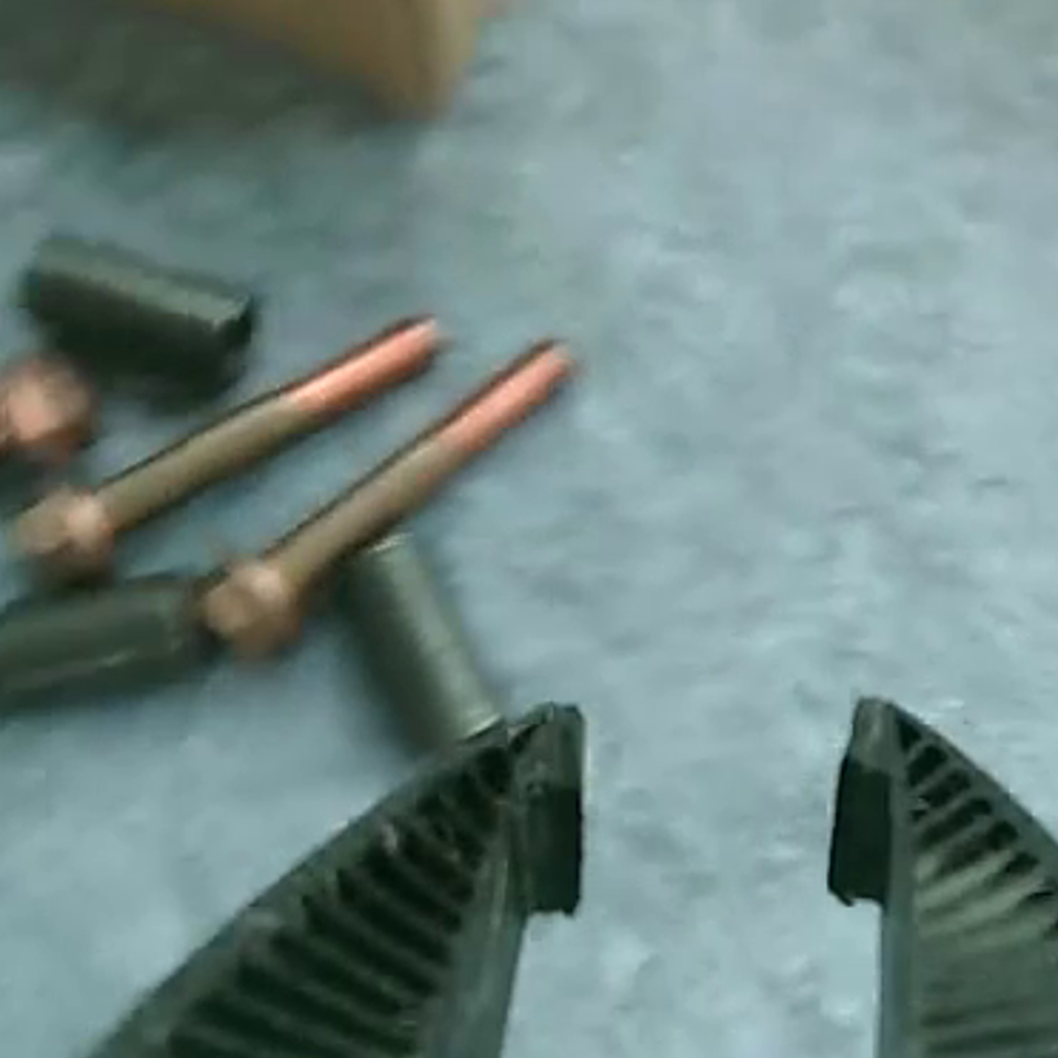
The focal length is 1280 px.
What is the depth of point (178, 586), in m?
0.200
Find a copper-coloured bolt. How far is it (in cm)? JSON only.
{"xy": [255, 603], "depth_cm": 20.3}
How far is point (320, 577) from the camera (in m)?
0.209
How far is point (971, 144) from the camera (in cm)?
25.1
